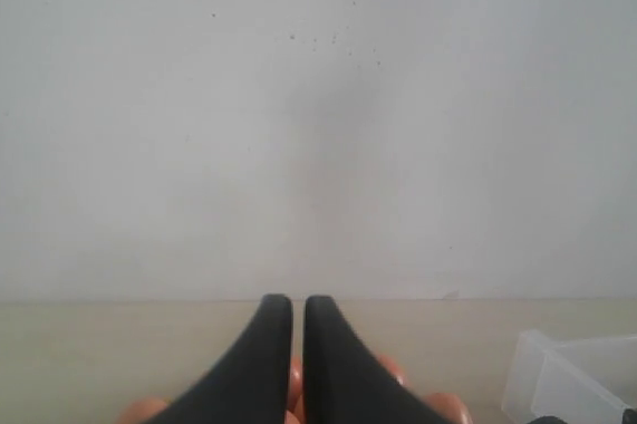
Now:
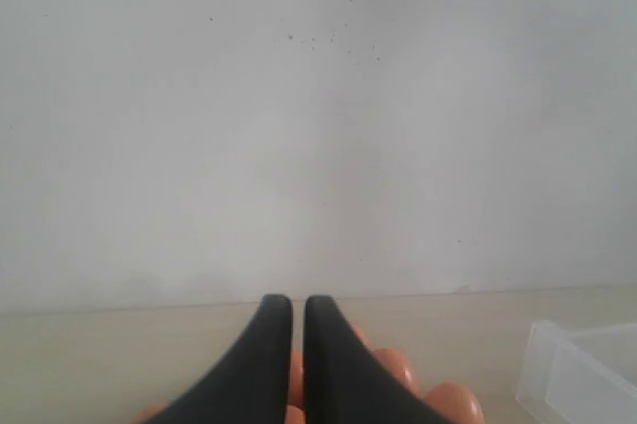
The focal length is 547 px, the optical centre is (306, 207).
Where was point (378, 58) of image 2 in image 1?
[379, 62]
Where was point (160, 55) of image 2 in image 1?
[160, 49]
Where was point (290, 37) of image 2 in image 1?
[292, 37]
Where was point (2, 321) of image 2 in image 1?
out of view
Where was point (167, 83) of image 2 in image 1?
[167, 77]
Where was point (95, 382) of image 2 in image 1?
[82, 375]
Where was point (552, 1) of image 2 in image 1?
[554, 13]
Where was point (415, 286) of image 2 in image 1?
[406, 290]
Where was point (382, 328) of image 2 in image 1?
[371, 332]
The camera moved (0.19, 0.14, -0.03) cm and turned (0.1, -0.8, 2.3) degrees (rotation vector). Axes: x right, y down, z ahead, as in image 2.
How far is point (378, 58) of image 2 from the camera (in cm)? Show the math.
Match in image 1: (379, 62)
Lens distortion: small
With the camera's turn undone = (379, 62) rotated by (-0.1, 0.8, -2.3) degrees = (381, 60)
Disparity in x = 381 − 378 = 3 px, too small to triangulate
Estimated depth ≈ 54.1 cm
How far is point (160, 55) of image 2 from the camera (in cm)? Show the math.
Match in image 1: (160, 49)
Lens distortion: small
With the camera's turn undone = (160, 49) rotated by (-0.1, 0.8, -2.3) degrees = (162, 56)
Disparity in x = 162 − 160 = 2 px, too small to triangulate
Estimated depth ≈ 50.1 cm
